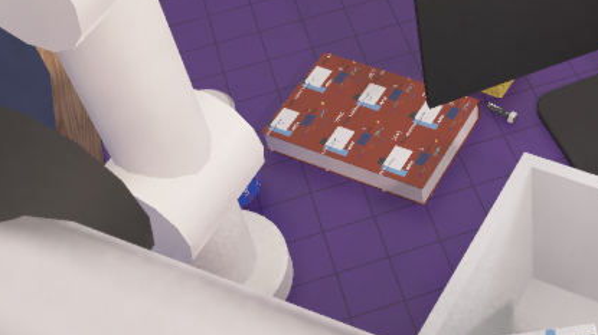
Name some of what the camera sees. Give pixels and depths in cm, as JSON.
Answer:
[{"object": "book", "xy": [371, 128], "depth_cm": 104.0}]

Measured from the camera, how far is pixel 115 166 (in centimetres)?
81.1

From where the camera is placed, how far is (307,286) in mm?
961

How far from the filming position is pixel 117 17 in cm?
68.0

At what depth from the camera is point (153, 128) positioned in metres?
0.76

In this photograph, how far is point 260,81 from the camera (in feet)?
3.80
